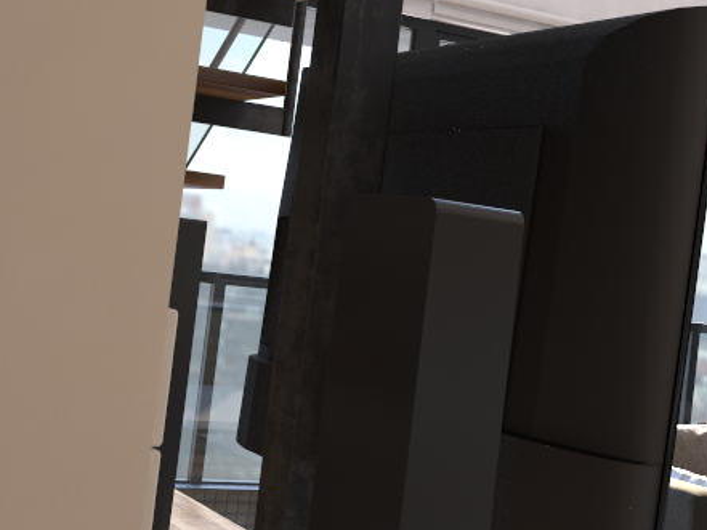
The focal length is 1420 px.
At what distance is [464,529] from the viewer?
1064 mm

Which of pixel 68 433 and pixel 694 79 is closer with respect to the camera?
pixel 68 433

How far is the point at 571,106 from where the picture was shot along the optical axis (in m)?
1.84

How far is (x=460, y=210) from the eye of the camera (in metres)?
1.04

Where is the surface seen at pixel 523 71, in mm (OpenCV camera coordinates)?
(236, -269, 1954)

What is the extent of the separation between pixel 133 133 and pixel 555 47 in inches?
56.1

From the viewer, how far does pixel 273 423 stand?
2.17 m

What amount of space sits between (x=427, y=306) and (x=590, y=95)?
0.86 metres

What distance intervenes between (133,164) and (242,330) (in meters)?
4.38

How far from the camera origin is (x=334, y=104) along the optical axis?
2.10m

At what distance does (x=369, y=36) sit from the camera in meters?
2.12

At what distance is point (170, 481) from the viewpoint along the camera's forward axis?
141 inches

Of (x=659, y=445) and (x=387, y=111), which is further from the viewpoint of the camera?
(x=387, y=111)

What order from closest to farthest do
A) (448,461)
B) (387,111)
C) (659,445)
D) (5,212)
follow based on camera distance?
(5,212) < (448,461) < (659,445) < (387,111)

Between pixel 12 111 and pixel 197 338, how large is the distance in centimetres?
434

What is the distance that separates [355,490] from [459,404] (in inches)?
4.1

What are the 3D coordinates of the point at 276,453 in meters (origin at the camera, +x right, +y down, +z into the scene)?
(-0.11, 0.28, 2.15)

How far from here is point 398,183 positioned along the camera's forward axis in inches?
87.4

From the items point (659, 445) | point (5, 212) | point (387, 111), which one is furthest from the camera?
point (387, 111)

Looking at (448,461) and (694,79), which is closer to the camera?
(448,461)

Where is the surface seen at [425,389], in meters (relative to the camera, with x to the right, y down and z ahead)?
(0.05, 0.09, 1.03)

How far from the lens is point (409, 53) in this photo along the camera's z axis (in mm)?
2300
